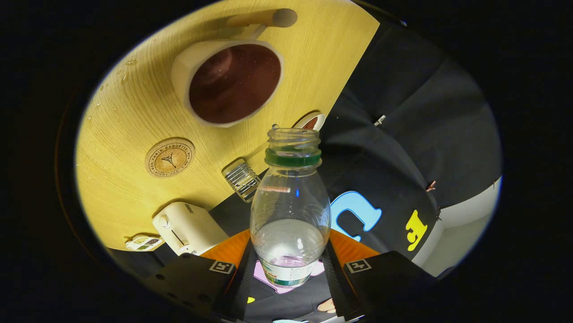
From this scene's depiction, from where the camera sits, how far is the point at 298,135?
0.076 m

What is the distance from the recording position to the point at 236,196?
2.032 feet

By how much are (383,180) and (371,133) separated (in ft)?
1.296

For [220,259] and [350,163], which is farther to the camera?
[350,163]

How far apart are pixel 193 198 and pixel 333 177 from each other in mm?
647

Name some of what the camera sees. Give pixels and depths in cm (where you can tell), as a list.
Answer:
- bottle (290, 211): 8.2 cm
- dark-filled cup (228, 83)
- coaster (170, 158): 17.4 cm

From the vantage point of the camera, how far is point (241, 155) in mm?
375

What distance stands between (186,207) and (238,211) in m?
0.329

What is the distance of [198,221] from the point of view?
0.929ft

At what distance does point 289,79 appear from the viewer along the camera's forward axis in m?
0.248

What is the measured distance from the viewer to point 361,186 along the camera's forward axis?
2.486 ft

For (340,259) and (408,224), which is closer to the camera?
(340,259)

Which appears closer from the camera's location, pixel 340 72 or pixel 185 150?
pixel 185 150

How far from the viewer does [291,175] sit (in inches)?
3.22

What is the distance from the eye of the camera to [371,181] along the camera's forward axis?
0.788 meters

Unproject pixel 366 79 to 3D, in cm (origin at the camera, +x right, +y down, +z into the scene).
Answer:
(50.6, -67.0, 71.0)

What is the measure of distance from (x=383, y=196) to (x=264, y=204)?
0.910m

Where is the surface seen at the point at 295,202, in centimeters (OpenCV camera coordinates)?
(0.3, 2.3, 8.2)
